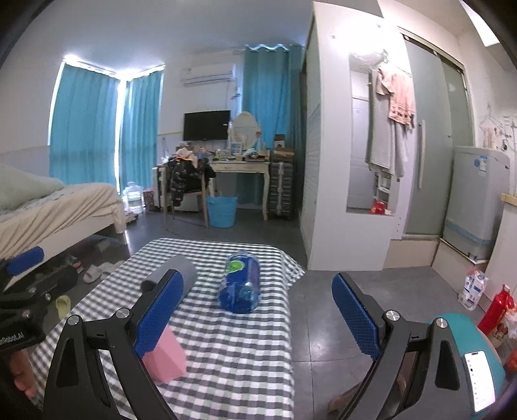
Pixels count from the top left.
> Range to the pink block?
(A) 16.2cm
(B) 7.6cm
(A) 16.2cm
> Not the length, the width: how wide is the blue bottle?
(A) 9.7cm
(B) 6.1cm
(B) 6.1cm
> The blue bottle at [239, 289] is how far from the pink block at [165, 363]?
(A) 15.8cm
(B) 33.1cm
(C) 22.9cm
(A) 15.8cm
